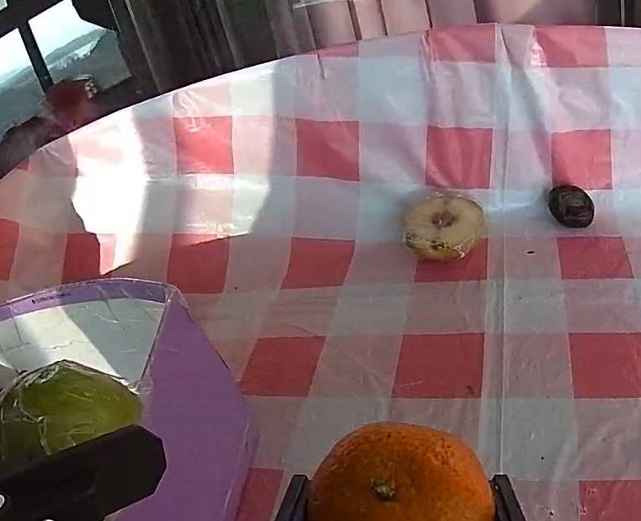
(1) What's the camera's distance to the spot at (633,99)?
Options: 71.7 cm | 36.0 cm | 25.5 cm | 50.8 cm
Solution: 36.0 cm
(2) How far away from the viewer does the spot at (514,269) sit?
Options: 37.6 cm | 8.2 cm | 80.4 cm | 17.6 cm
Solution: 37.6 cm
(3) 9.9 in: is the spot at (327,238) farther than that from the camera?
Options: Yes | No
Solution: Yes
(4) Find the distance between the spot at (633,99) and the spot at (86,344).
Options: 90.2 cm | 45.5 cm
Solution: 45.5 cm
